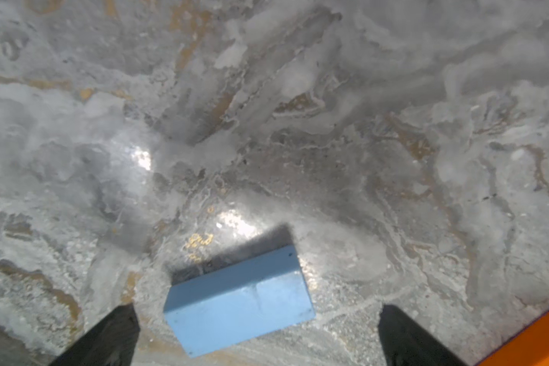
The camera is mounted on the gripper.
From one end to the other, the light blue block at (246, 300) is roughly 6 cm.
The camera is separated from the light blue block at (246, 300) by 11 cm.
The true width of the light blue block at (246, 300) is 3 cm.
